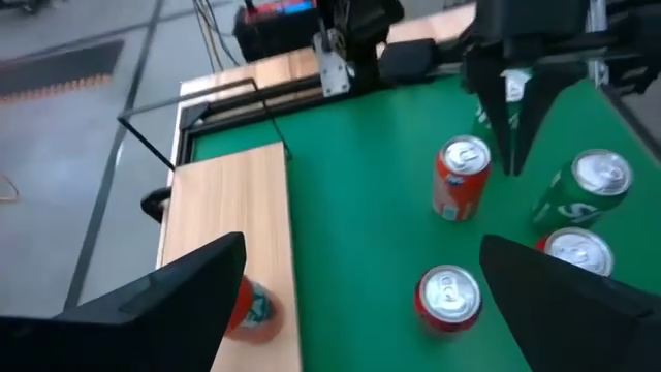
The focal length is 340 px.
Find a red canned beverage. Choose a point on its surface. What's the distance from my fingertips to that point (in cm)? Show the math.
Where the fingertips would meet: at (364, 247), depth ≈ 11.0 cm
Red canned beverage: at (462, 171), depth ≈ 38.0 cm
Ahead = object depth - fingertip depth = 38.0 - 11.0 = 27.0 cm
Right of the fingertips ≈ 13.6 cm
Down from the fingertips ≈ -4.0 cm
Straight-line distance = sqrt(ahead^2 + right^2 + down^2) = sqrt(27.0^2 + 13.6^2 + (-4.0)^2) = 30.5 cm
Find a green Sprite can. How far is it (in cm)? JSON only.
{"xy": [591, 184], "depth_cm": 34.0}
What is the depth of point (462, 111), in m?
0.575
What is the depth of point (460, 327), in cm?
30.9
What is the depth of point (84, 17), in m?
2.896
